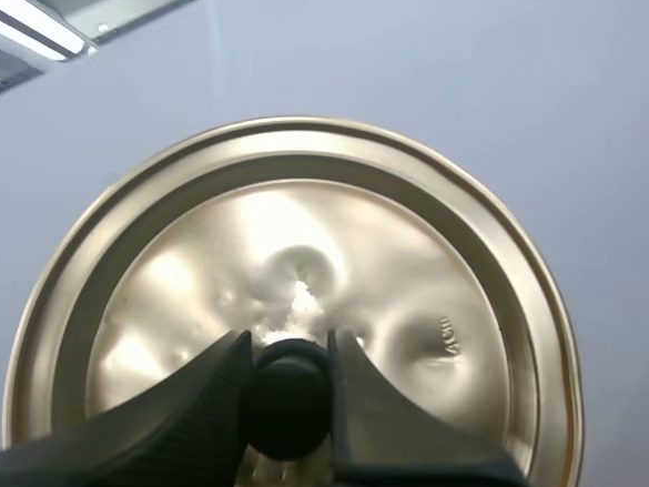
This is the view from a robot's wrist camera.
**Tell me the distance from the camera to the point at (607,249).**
The depth is 25.2 centimetres.

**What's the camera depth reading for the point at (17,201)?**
Depth: 26.9 centimetres.

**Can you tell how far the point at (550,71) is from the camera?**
Somewhere near 26.8 centimetres.

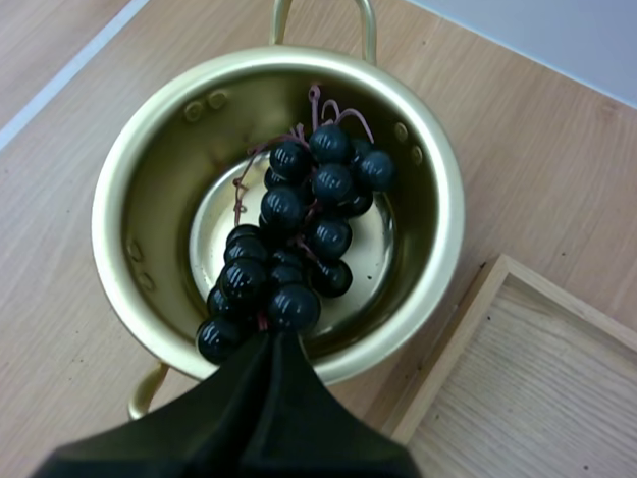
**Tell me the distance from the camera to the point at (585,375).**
The depth is 20.4 centimetres.

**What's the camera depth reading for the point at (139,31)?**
Depth: 30.0 centimetres.

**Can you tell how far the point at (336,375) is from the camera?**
Somewhere near 15.0 centimetres.

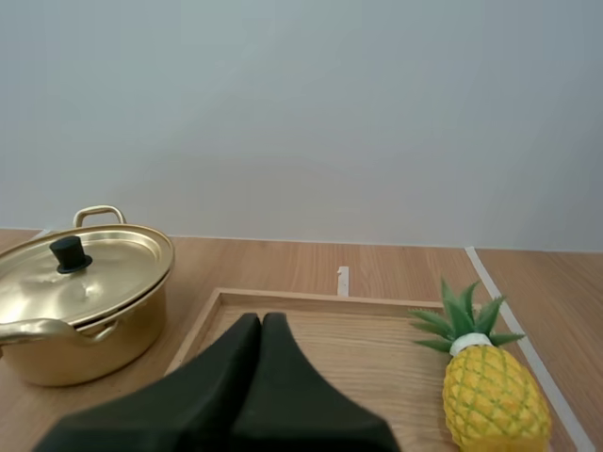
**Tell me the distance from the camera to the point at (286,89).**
The depth is 41.8 centimetres.

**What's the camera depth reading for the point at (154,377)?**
Depth: 30.3 centimetres.

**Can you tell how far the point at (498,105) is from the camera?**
Somewhere near 40.0 centimetres.

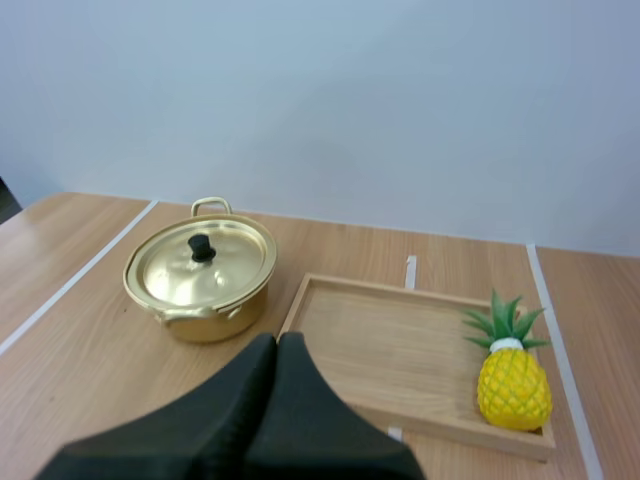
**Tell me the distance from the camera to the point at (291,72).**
The depth is 48.7 centimetres.

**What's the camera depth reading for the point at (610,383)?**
Depth: 38.5 centimetres.

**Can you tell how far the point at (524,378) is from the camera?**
Somewhere near 31.9 centimetres.

